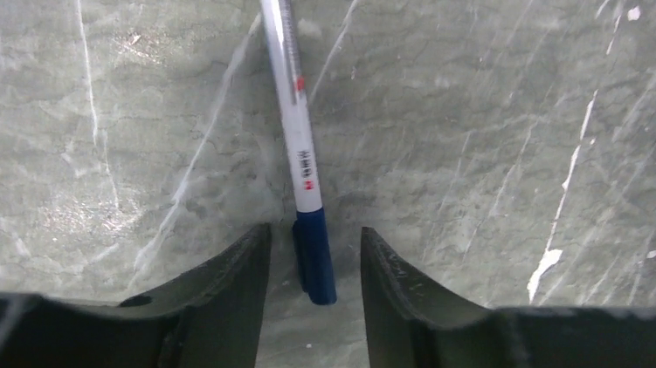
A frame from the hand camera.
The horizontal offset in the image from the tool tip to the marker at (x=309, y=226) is 0.1 inches to the left.
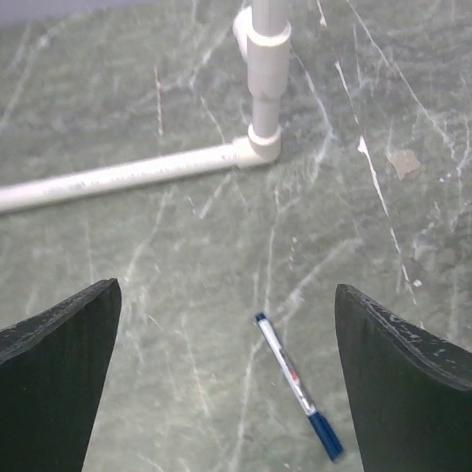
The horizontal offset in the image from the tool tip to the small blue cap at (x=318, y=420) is 2.8 inches to the right.
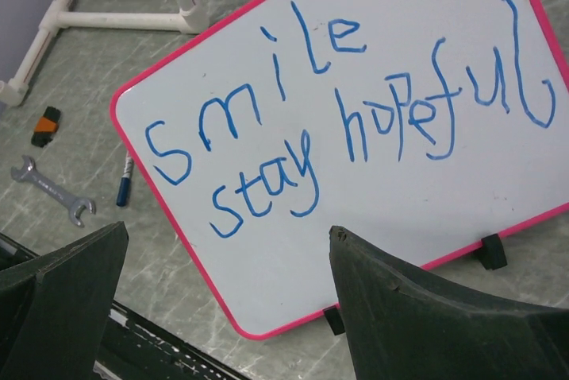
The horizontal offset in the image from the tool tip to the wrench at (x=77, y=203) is 9.5 inches to the left.
